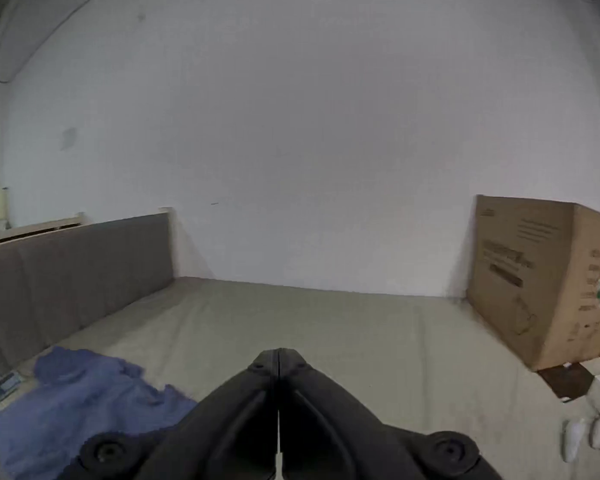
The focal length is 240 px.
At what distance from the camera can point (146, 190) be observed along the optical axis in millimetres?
1165

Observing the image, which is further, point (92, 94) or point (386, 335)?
point (92, 94)

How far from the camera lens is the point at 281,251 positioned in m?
1.125

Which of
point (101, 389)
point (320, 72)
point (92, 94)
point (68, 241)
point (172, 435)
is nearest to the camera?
point (172, 435)

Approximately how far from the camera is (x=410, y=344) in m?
0.666

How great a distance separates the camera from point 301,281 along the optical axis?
1131 mm

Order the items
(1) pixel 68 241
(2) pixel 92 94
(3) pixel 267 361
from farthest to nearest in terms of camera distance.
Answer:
(2) pixel 92 94
(1) pixel 68 241
(3) pixel 267 361

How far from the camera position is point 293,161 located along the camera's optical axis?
41.27 inches

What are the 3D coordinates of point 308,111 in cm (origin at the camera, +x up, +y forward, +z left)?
(57.1, 99.8, -4.8)

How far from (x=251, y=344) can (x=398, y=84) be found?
1193mm

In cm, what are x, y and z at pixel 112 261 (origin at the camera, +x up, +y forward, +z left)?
(-7.5, 75.8, 72.3)

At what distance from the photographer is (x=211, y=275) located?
119.8cm

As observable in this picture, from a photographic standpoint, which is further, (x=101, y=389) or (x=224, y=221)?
(x=224, y=221)

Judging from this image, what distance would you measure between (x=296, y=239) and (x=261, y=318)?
41.8 centimetres

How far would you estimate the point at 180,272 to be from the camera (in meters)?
1.218

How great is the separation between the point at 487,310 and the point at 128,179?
1911 millimetres

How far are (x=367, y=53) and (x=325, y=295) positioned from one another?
113.6cm

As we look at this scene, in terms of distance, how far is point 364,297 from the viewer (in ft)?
3.384

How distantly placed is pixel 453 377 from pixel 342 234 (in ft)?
2.378

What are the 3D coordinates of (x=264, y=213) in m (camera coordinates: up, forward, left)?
(0.120, 1.107, 0.162)

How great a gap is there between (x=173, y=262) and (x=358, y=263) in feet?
3.050

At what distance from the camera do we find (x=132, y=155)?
3.731ft
